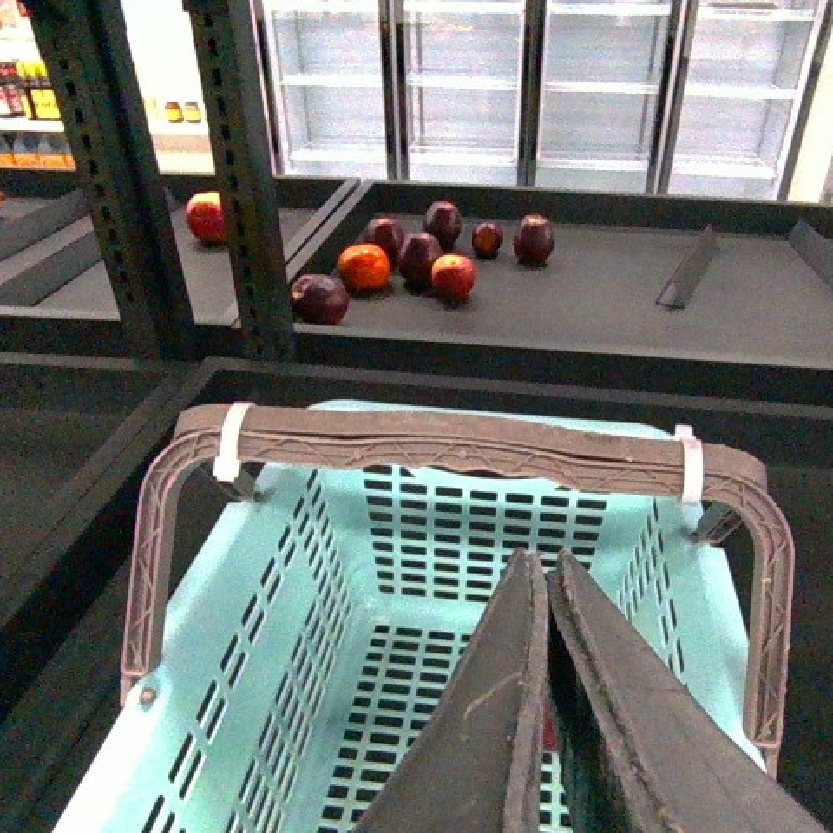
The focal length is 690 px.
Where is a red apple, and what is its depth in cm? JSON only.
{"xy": [453, 269], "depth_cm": 114.0}
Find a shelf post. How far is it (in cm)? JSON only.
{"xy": [80, 33], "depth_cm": 66.3}
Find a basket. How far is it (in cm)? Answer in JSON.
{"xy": [292, 672], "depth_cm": 45.7}
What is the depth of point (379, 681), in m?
0.538
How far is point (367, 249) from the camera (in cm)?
118.7
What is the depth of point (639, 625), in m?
0.470
